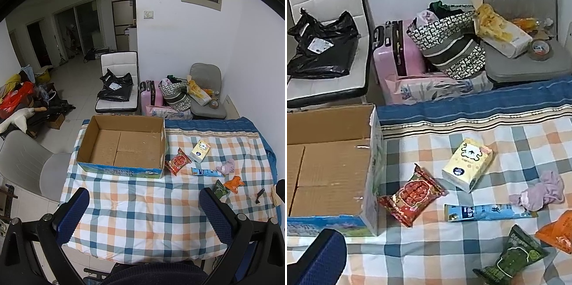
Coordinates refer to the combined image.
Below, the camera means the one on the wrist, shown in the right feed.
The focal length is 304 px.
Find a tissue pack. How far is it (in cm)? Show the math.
Position in the image: (469, 164)
Edge pixels: (452, 185), (482, 144)
Apparent size = sqrt((482 - 452)^2 + (185 - 144)^2) = 51 px
Physical size ≈ 10.7 cm
Depth = focal length * physical size / apparent size = 304 * 10.7 / 51 = 63.8 cm
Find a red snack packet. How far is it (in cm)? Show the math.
Position in the image: (412, 203)
Edge pixels: (392, 215), (433, 177)
Apparent size = sqrt((433 - 392)^2 + (215 - 177)^2) = 56 px
Physical size ≈ 11.3 cm
Depth = focal length * physical size / apparent size = 304 * 11.3 / 56 = 61.3 cm
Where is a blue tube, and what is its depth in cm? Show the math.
Position in the image: (487, 213)
Edge pixels: (444, 213), (532, 212)
Apparent size = sqrt((532 - 444)^2 + (213 - 212)^2) = 88 px
Physical size ≈ 17.1 cm
Depth = focal length * physical size / apparent size = 304 * 17.1 / 88 = 59.1 cm
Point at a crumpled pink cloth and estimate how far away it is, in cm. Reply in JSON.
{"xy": [540, 192], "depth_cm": 56.7}
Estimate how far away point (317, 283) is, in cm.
8.7
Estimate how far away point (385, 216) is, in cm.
57.4
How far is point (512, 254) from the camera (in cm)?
50.6
